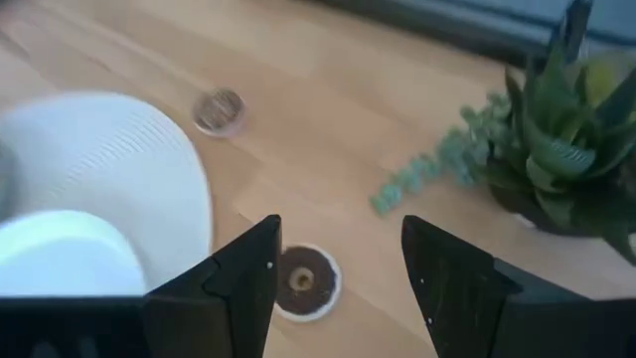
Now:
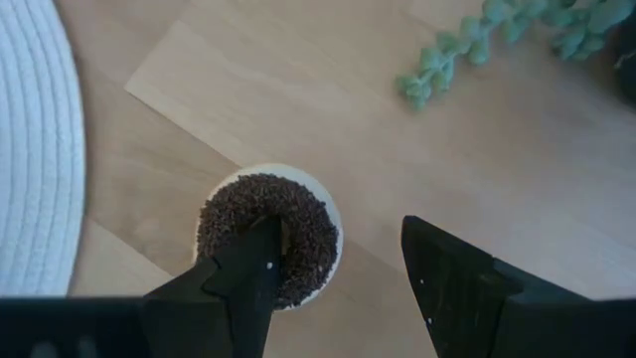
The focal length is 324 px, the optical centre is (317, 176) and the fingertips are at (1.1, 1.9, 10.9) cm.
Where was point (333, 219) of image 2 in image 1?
[334, 267]
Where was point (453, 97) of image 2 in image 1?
[401, 209]
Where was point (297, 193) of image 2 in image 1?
[314, 254]
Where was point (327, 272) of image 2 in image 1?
[331, 295]
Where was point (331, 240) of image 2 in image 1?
[332, 278]
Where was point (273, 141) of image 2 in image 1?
[304, 231]
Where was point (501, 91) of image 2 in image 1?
[428, 206]
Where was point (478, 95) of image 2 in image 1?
[415, 208]
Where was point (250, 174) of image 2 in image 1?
[292, 246]
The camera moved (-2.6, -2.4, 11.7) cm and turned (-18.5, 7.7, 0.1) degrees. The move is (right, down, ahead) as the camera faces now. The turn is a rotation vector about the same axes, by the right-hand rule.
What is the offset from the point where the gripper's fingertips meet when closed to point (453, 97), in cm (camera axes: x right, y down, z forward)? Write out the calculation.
Match in image 1: (401, 209)
Lens distortion: small
Corrected for the turn = (401, 209) rotated by (18.5, -7.7, -0.1) degrees = (357, 103)
Parallax in x = 357 - 453 = -96 px
Pixels from centre = 357 - 317 = 40 px
Depth = (focal length × move right - pixels from centre × move ahead) / parallax = (324 × (-2.6) - 40 × 11.7) / (-96) = (-842.4 - 468) / (-96) = -1310.4 / (-96) = 13.7 cm
Right of the camera = (x - centre x) × depth / focal length = (453 - 317) × 13.7 / 324 = 5.8 cm
Down from the camera = (y - centre y) × depth / focal length = (97 - 176) × 13.7 / 324 = -3.3 cm
From the fingertips = (right, down, depth) - fingertips = (5.8, -3.3, 13.7) - (1.1, 1.9, 10.9) = (4.7, -5.2, 2.8) cm
Is that point where the fingertips would close? no
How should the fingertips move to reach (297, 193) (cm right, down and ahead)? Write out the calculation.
Match in image 1: (314, 254)
Lens distortion: small
Corrected for the turn = (314, 254) rotated by (18.5, -7.7, -0.1) degrees = (270, 148)
Parallax in y = 148 - 193 = -45 px
Pixels from centre = 148 - 176 = -28 px
Depth = (focal length × move down - pixels from centre × move ahead) / parallax = (324 × (-2.4) - (-28) × 11.7) / (-45) = (-777.6 - (-327.6)) / (-45) = -450 / (-45) = 10.0 cm
Right of the camera = (x - centre x) × depth / focal length = (297 - 317) × 10.0 / 324 = -0.6 cm
Down from the camera = (y - centre y) × depth / focal length = (193 - 176) × 10.0 / 324 = 0.5 cm
From the fingertips = (right, down, depth) - fingertips = (-0.6, 0.5, 10.0) - (1.1, 1.9, 10.9) = (-1.7, -1.4, -0.9) cm
Is that point where the fingertips would close? maybe
